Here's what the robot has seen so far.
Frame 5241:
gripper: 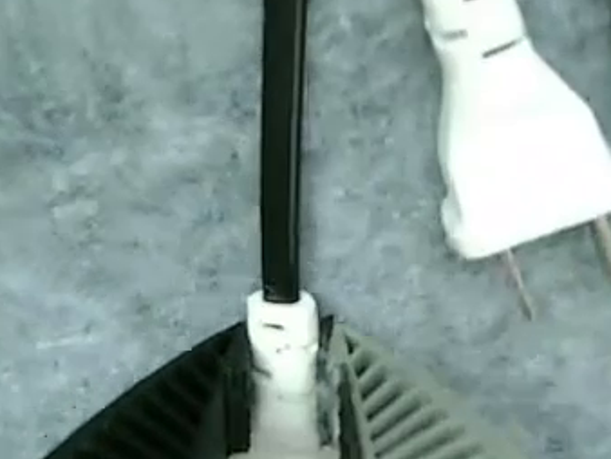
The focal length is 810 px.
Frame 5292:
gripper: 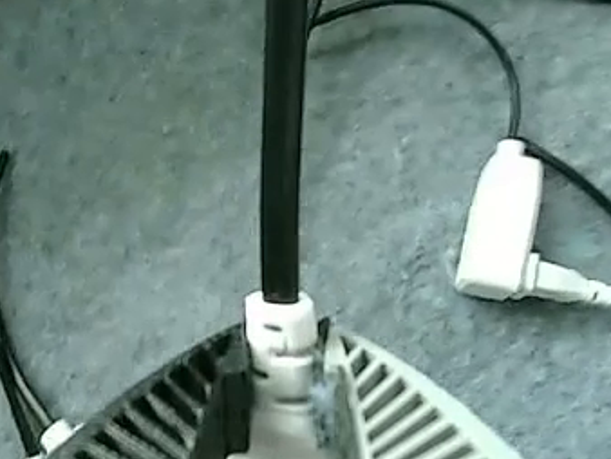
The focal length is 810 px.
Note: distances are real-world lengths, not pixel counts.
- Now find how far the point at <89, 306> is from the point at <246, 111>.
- The distance of the point at <246, 111> from the point at <89, 306> is about 10.3 cm.
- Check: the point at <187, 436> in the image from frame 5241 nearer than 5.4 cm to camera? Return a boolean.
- False
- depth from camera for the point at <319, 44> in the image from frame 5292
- Looking through the camera, the point at <319, 44> in the image from frame 5292 is about 33.7 cm away.
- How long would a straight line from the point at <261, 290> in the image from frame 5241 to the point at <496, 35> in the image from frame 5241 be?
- The actual distance between the point at <261, 290> in the image from frame 5241 and the point at <496, 35> in the image from frame 5241 is close to 4.8 cm.
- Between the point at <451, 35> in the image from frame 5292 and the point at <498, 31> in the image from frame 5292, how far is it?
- Measured point to point, the point at <498, 31> in the image from frame 5292 and the point at <451, 35> in the image from frame 5292 are 1.8 cm apart.
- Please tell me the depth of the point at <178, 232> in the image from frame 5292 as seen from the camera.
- The camera is separated from the point at <178, 232> in the image from frame 5292 by 33.3 cm.
